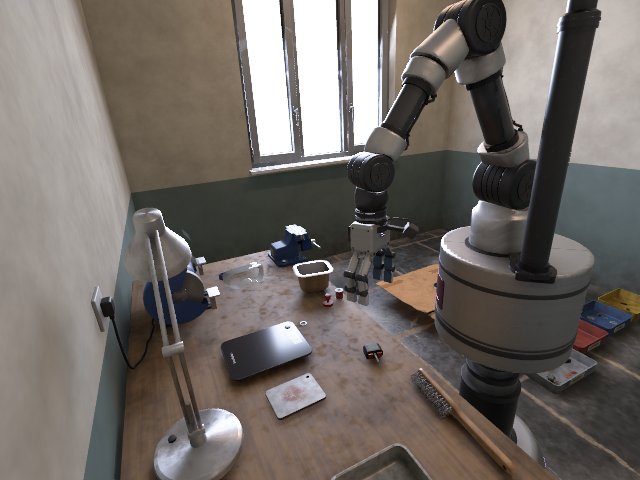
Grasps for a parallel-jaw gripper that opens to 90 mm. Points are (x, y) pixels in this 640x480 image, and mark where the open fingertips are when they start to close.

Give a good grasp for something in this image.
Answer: [[361, 347], [385, 359]]

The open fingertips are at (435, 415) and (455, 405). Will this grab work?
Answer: Yes

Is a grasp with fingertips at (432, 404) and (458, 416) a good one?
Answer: No

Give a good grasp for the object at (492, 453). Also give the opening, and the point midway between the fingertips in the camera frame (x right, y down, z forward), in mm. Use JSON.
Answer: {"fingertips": [[437, 421], [450, 394]], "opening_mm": 85, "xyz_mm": [267, 359, 733]}

